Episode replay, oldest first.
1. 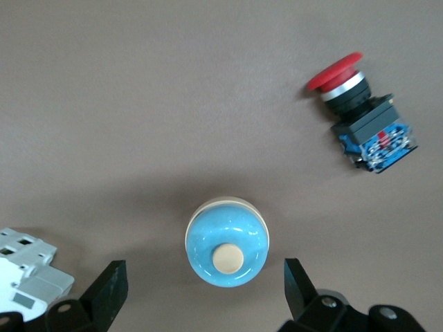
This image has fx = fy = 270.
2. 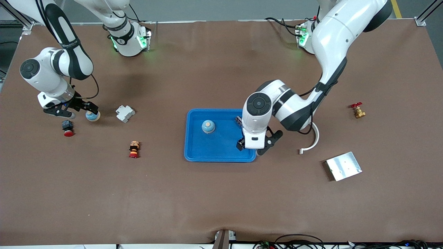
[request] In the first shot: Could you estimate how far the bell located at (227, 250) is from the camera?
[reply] 17.1 centimetres.
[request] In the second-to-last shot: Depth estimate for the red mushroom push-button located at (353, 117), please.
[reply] 18.1 centimetres.
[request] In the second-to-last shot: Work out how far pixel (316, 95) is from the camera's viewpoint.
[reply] 20.2 centimetres.
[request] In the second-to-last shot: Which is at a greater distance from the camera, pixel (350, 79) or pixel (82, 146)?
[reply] Pixel (82, 146).
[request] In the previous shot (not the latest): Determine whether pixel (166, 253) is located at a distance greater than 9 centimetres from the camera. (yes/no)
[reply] Yes.
